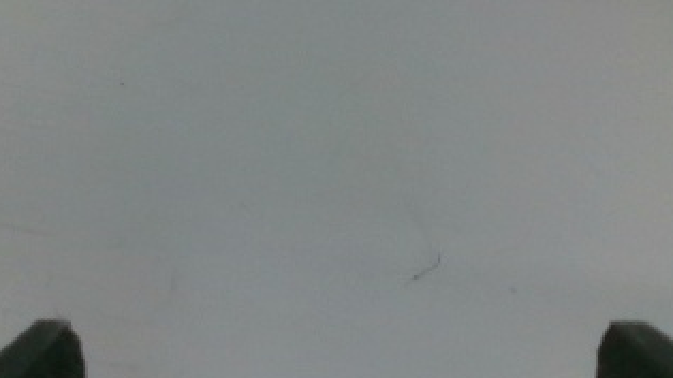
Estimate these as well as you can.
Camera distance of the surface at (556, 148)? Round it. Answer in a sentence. Seen from the camera, the surface at (556, 148) lies at a depth of 37 centimeters.
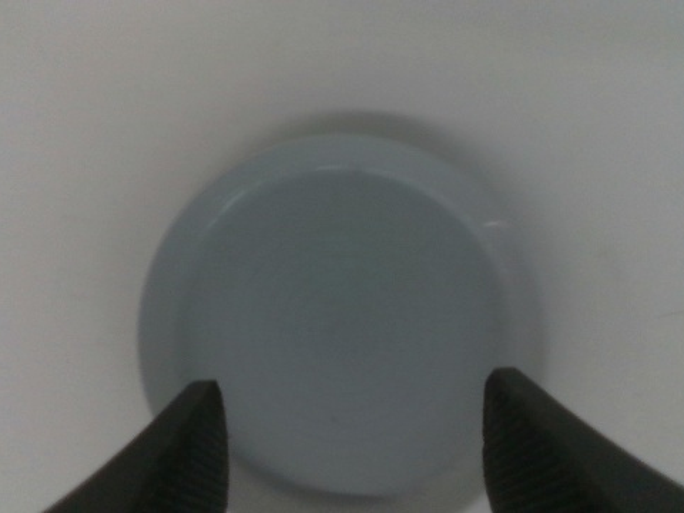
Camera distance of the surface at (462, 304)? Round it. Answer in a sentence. Seen from the camera, the surface at (462, 304) lies at a depth of 31 centimeters.
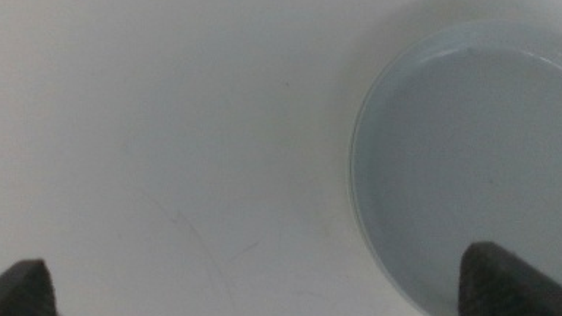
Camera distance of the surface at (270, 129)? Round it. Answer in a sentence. Seen from the camera, the surface at (270, 129) lies at a depth of 38 centimeters.
